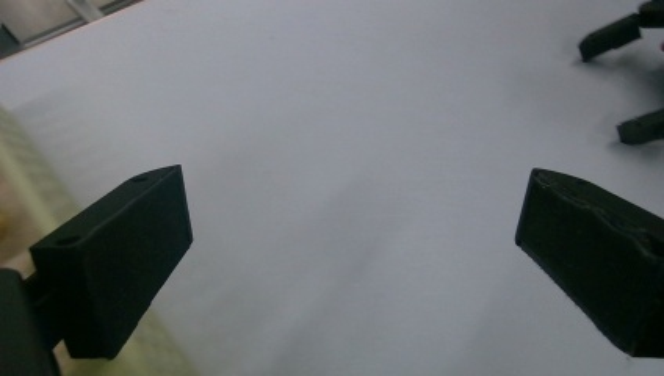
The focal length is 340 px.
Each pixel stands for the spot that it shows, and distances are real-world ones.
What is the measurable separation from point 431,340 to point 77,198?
0.778 feet

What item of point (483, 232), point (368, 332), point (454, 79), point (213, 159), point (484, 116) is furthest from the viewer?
point (454, 79)

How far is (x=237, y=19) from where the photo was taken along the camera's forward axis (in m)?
0.325

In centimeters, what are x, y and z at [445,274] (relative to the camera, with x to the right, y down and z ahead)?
(6.8, 5.2, 20.3)

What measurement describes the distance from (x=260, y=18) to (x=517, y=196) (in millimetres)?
276

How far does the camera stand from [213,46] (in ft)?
0.998

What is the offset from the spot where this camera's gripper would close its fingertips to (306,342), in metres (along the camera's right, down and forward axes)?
(-0.024, 0.081, 0.071)

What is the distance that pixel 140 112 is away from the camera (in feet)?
0.859

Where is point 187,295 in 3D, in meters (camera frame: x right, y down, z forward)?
(-0.083, 0.061, 0.193)

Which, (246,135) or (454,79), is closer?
(246,135)

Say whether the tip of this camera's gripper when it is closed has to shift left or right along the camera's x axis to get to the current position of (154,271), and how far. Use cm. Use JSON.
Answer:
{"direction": "left", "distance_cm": 5.1}

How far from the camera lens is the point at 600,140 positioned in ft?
0.851

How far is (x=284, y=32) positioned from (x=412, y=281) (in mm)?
249

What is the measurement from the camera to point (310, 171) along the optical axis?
23.8 centimetres

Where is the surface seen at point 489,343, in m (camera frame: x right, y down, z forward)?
(0.086, 0.085, 0.184)

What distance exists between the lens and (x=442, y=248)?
21.2 cm

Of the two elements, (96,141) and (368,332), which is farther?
(96,141)

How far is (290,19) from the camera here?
32.7 cm

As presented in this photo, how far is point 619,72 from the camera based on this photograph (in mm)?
300

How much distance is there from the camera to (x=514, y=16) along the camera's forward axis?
336 millimetres

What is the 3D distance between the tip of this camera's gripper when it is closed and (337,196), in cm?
11.7

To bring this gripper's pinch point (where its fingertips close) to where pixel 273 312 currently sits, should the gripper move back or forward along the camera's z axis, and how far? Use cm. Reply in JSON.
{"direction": "forward", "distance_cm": 7.8}

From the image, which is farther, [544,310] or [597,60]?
[597,60]

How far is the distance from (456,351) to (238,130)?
8.00 inches

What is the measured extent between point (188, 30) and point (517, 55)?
30.3 centimetres

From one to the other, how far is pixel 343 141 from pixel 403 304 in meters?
0.121

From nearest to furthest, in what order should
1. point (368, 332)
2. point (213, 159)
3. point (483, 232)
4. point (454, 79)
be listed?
point (368, 332) → point (483, 232) → point (213, 159) → point (454, 79)
